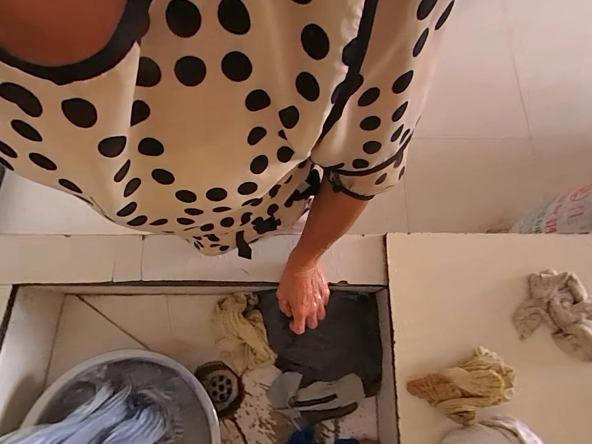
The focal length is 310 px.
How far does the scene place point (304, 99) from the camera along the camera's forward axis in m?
0.181

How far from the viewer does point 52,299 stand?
2.143ft

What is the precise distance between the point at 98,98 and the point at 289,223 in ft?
1.173

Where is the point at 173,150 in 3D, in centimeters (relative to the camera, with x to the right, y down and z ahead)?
(-8.1, -4.7, 20.1)

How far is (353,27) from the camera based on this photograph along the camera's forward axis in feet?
0.490

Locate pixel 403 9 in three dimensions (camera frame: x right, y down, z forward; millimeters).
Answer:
(57, -112, 161)

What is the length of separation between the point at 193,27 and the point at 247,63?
3.0 cm

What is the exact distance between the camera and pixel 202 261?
22.73 inches

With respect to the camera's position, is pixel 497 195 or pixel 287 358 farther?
pixel 497 195

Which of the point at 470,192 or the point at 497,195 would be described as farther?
the point at 470,192

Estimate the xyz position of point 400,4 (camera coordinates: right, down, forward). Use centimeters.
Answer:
(5.4, -11.3, 15.9)

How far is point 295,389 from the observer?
616mm

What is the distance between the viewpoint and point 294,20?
0.500 feet

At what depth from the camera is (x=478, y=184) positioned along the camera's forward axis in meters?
1.420

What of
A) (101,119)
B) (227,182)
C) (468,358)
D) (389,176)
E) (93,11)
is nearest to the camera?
(93,11)

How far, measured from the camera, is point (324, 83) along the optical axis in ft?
0.558

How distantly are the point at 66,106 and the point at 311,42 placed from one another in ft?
0.409

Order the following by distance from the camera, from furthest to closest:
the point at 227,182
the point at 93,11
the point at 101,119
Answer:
the point at 227,182 > the point at 101,119 > the point at 93,11

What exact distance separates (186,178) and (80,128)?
0.075 m

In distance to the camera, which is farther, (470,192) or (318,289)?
(470,192)

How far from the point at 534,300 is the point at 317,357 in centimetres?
40.2

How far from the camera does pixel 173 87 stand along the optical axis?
6.52 inches

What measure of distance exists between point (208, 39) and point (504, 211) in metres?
1.484
